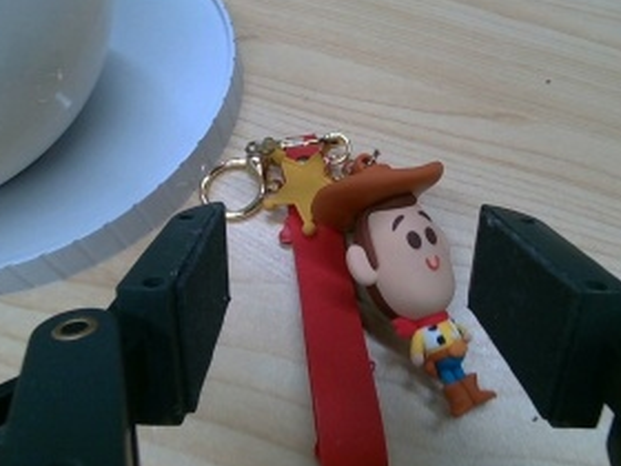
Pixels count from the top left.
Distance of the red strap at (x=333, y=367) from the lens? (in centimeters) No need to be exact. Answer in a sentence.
Measured from the camera, the red strap at (x=333, y=367) is 13 centimeters away.
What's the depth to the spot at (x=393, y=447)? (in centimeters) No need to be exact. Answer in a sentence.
Measured from the camera, the spot at (x=393, y=447) is 13 centimeters away.
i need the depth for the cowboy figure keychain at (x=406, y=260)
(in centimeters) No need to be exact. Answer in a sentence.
Seen from the camera, the cowboy figure keychain at (x=406, y=260) lies at a depth of 13 centimeters.
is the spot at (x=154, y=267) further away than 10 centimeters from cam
no
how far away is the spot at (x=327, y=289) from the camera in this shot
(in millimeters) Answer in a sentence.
From the viewpoint of this photo, the spot at (x=327, y=289) is 143 millimeters away.
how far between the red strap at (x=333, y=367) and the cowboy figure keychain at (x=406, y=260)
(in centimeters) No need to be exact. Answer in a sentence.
The straight-line distance between the red strap at (x=333, y=367) and the cowboy figure keychain at (x=406, y=260) is 3 centimeters.
